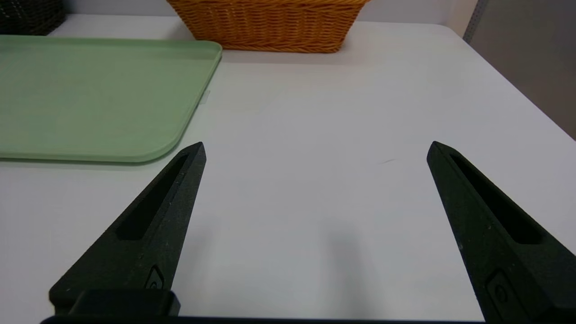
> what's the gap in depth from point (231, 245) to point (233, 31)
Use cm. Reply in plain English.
Depth-wise, point (233, 31) exceeds point (231, 245) by 22.5 centimeters.
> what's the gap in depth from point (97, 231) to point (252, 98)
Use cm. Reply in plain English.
Depth-wise, point (252, 98) exceeds point (97, 231) by 13.8 centimeters.
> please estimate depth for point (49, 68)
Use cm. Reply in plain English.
Seen from the camera, point (49, 68) lies at a depth of 39.3 centimeters.
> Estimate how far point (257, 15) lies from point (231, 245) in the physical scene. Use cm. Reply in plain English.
The estimated distance from point (257, 15) to point (231, 245) is 32.9 centimeters.
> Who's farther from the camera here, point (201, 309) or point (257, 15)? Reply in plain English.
Out of point (201, 309) and point (257, 15), the one further from the camera is point (257, 15).
